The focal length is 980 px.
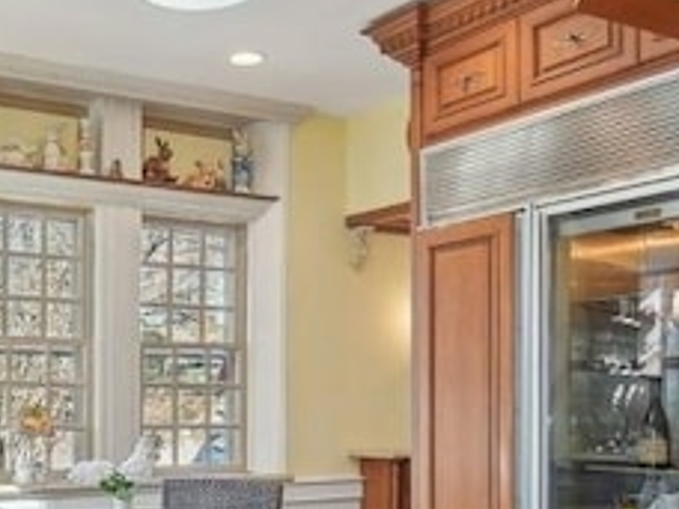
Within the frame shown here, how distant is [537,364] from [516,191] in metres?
0.57

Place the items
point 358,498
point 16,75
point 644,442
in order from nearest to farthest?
1. point 644,442
2. point 16,75
3. point 358,498

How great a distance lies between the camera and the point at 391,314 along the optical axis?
18.0 feet

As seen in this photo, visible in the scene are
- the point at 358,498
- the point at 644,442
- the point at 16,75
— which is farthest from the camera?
the point at 358,498

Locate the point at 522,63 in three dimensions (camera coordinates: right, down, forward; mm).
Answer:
(560, -597, 3511)

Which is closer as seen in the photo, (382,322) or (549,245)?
(549,245)

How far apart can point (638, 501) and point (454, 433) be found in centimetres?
62

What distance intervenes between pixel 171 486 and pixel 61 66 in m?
1.96

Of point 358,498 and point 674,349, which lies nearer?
point 674,349

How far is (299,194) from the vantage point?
16.9 feet

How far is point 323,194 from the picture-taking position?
526 centimetres

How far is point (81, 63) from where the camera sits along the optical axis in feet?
14.3

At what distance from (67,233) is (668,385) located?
264 cm

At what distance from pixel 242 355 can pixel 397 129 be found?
136cm

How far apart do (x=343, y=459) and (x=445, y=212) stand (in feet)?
6.26

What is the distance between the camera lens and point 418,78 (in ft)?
12.8

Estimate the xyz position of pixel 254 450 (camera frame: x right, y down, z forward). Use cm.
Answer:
(-43, 101, 501)

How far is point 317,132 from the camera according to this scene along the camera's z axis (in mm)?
5291

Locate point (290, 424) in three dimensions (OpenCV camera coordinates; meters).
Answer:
(-0.25, 0.86, 4.96)

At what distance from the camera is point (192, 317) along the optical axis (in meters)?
4.93

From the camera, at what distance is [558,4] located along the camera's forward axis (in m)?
3.41

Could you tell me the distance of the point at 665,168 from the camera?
10.1 feet

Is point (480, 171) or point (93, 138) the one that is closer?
point (480, 171)
